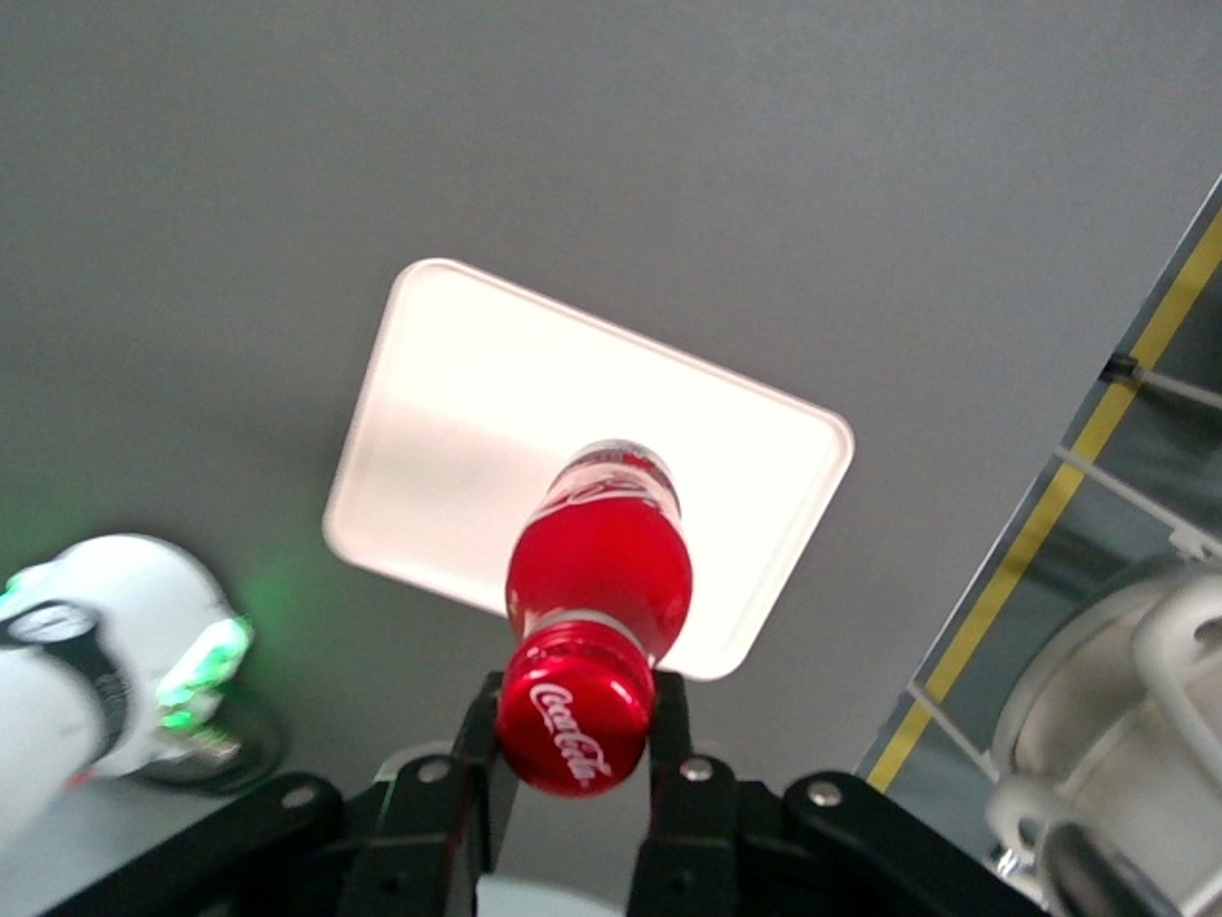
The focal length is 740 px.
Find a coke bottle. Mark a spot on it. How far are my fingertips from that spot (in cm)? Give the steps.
Where the fingertips would meet: at (573, 712), depth ≈ 15.5 cm
Coke bottle: at (600, 568), depth ≈ 17.1 cm
Forward = object depth − fingertip depth = 17.1 − 15.5 = 1.6 cm
Right of the fingertips ≈ 0.5 cm
Down from the fingertips ≈ -2.8 cm
Total distance = √(forward² + right² + down²) = √(1.6² + 0.5² + (-2.8)²) = 3.3 cm
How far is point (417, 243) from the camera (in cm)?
51.7
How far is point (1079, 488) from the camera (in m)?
1.480
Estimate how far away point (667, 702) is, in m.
0.133
